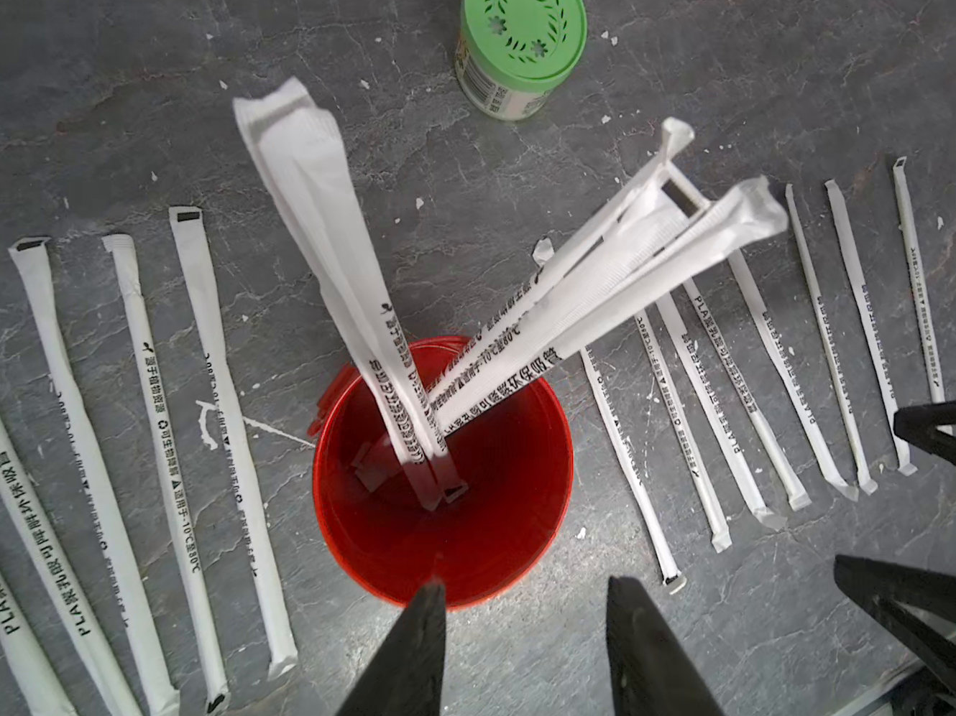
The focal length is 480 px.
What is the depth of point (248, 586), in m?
0.255
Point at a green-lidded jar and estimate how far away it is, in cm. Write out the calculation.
Pixel: (522, 42)
Opposite edges: (461, 26), (585, 42)
Apparent size = √((585 - 461)² + (42 - 26)²) = 125 px
Actual size ≈ 6.7 cm
Distance from the camera = focal length · actual size / apparent size = 480 · 6.7 / 125 = 25.7 cm
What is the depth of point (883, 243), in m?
0.394
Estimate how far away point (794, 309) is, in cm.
36.5
